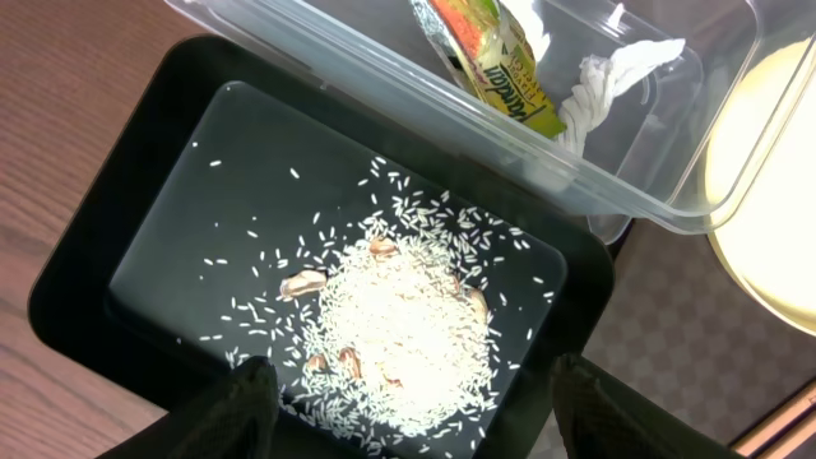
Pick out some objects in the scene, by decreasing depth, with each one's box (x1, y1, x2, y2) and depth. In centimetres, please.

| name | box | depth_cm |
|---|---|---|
| clear plastic container | [167, 0, 816, 241] | 26.1 |
| cream round plate | [705, 42, 816, 335] | 26.0 |
| gray woven placemat | [530, 222, 816, 459] | 25.8 |
| brown nut | [370, 237, 398, 258] | 25.6 |
| brown nut | [465, 288, 488, 324] | 25.5 |
| brown nut | [280, 270, 328, 300] | 25.4 |
| black tray | [29, 37, 613, 458] | 25.4 |
| brown nut | [339, 348, 361, 379] | 25.3 |
| crumpled white tissue | [555, 40, 685, 157] | 23.8 |
| yellow snack packet | [413, 0, 565, 138] | 23.8 |

